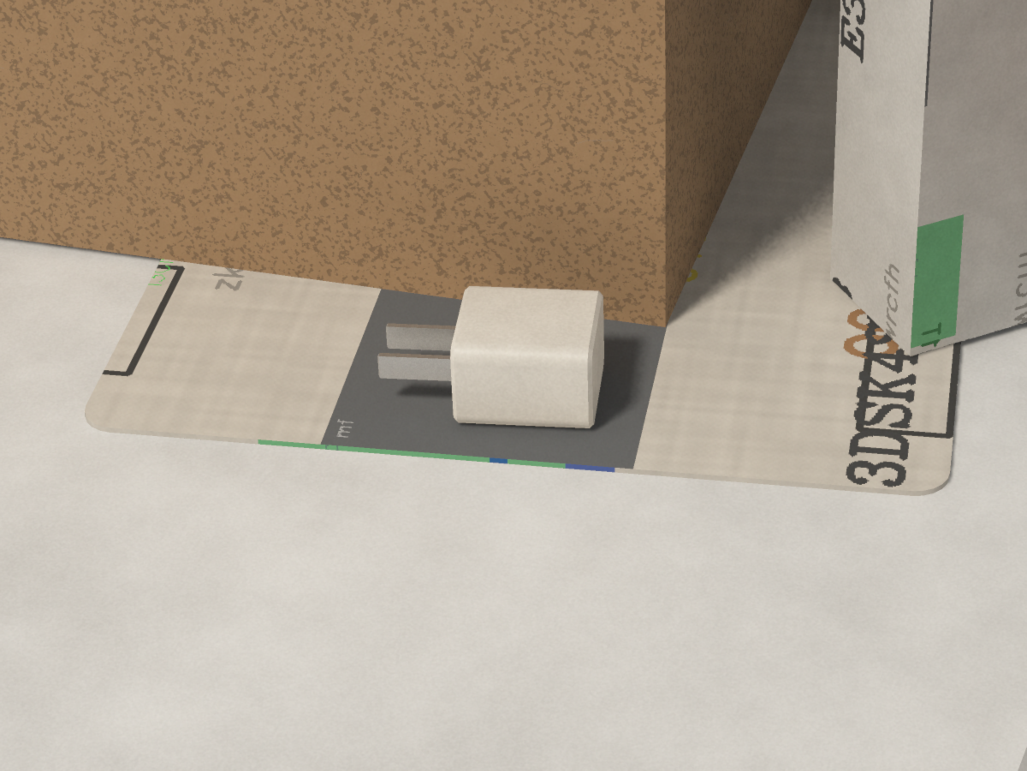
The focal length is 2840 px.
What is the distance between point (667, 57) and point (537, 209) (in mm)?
55

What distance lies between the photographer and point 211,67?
0.703 meters

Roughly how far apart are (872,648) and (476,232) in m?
0.163

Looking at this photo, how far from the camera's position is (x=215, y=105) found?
2.327 feet

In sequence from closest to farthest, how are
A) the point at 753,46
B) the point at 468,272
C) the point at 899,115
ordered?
the point at 899,115
the point at 468,272
the point at 753,46

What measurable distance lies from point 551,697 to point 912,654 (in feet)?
0.255

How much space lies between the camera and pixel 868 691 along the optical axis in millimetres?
595

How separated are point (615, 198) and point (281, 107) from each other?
0.086 metres

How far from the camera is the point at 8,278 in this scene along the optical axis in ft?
2.423

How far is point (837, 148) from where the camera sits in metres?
0.699

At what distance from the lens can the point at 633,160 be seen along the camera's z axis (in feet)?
2.241

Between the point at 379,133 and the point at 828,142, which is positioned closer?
the point at 379,133

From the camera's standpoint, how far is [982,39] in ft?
2.133

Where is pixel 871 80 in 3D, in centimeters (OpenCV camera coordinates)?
(8.5, -7.2, 67.4)

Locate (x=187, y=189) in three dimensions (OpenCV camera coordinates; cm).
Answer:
(-8.3, -5.0, 72.6)

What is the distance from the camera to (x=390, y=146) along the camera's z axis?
27.60 inches

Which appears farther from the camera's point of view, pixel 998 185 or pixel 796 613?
pixel 998 185
